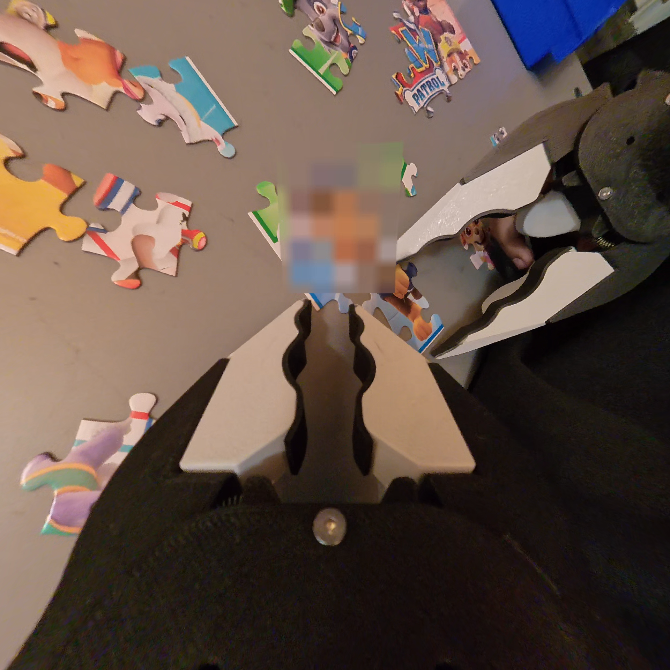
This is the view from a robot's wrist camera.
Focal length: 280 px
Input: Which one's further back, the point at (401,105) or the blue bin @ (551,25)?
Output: The blue bin @ (551,25) is further away.
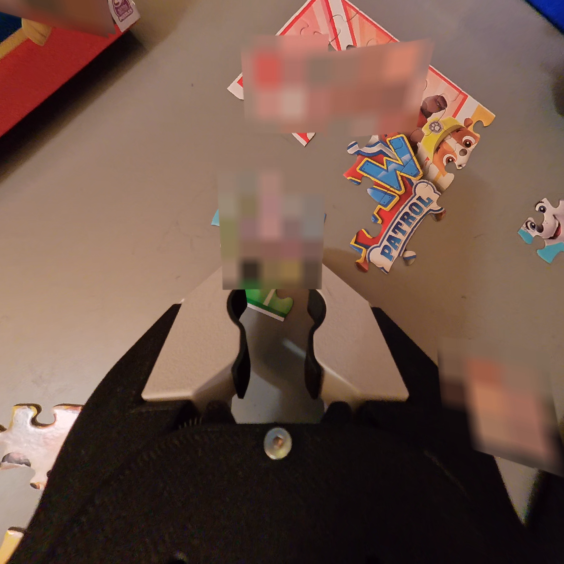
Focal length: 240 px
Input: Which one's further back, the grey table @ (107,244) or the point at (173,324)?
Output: The grey table @ (107,244) is further away.
